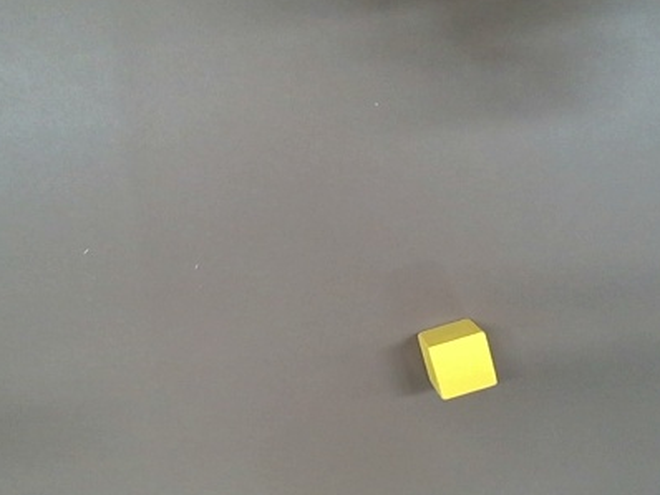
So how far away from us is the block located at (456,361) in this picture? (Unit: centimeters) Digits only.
54.7
